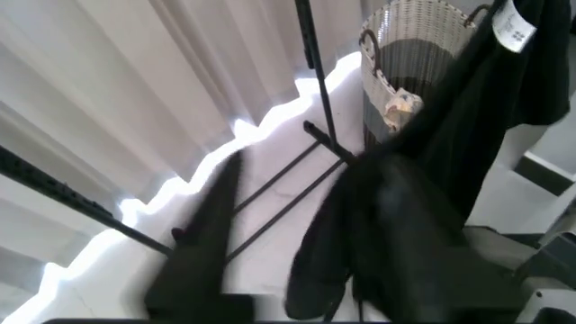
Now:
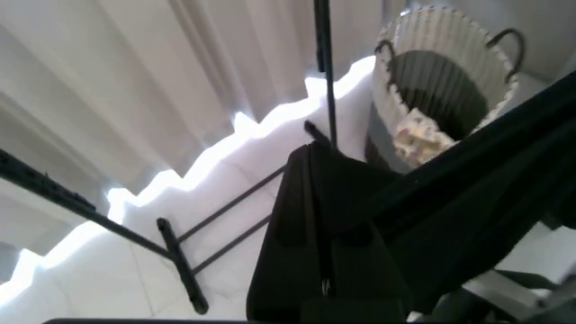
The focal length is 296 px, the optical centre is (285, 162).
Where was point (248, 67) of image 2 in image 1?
[243, 73]
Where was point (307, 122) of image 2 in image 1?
[306, 123]
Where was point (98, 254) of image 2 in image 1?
[115, 263]
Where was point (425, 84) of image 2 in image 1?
[413, 70]
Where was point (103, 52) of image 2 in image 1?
[107, 69]
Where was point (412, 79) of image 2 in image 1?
[401, 68]
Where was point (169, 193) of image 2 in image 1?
[177, 199]
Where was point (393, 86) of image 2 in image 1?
[379, 71]
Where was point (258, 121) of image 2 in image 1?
[257, 124]
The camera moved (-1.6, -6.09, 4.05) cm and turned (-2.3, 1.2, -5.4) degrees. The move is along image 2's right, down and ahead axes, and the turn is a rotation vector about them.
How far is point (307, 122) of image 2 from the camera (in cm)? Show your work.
Same point in image 1: (306, 123)
Lens distortion: small
With the camera's turn undone = (306, 123) rotated by (2.3, -1.2, 5.4) degrees = (304, 113)
Parallax in y = 113 - 122 = -9 px, too small to triangulate
Depth ≈ 128.3 cm
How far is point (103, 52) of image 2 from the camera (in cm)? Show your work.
Same point in image 1: (107, 69)
Lens distortion: small
With the camera's turn undone = (107, 69) rotated by (2.3, -1.2, 5.4) degrees = (106, 37)
Parallax in y = 37 - 52 = -15 px
Pixels from centre = 37 - 162 = -125 px
Depth = (focal length × move down - pixels from centre × move ahead) / parallax = (296 × (-6.09) - (-125) × 4.05) / (-15) = (-1802.64 - (-506.25)) / (-15) = -1296.39 / (-15) = 86.4 cm
